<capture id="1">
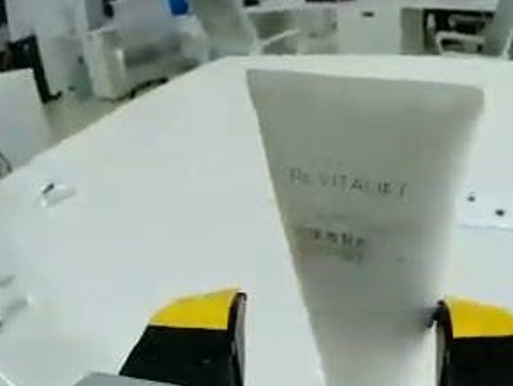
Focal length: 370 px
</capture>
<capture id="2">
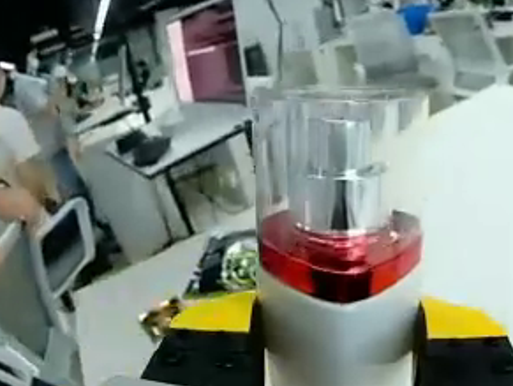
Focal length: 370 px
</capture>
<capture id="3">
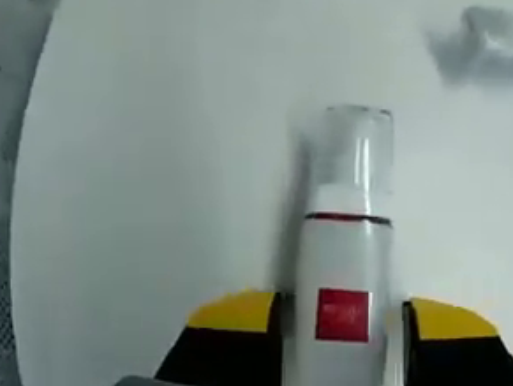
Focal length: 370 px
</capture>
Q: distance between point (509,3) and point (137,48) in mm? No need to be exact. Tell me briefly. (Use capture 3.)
Somewhere around 212 mm.
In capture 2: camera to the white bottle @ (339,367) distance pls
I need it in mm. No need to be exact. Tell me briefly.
Close to 89 mm.
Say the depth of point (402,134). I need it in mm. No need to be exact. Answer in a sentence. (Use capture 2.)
I'd estimate 78 mm.
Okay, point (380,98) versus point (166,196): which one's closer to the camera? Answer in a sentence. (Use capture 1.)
Point (380,98) is in front.
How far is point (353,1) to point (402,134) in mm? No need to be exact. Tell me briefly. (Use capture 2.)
About 5456 mm, straight-line.
